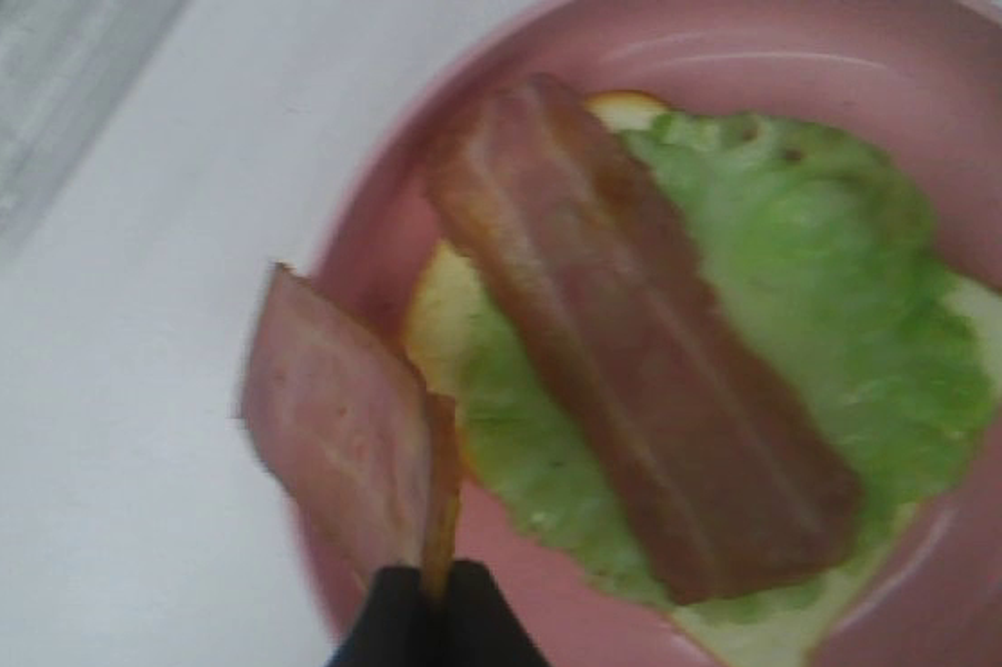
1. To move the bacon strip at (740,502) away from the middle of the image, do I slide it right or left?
Right
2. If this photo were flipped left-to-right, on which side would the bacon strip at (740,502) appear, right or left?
Left
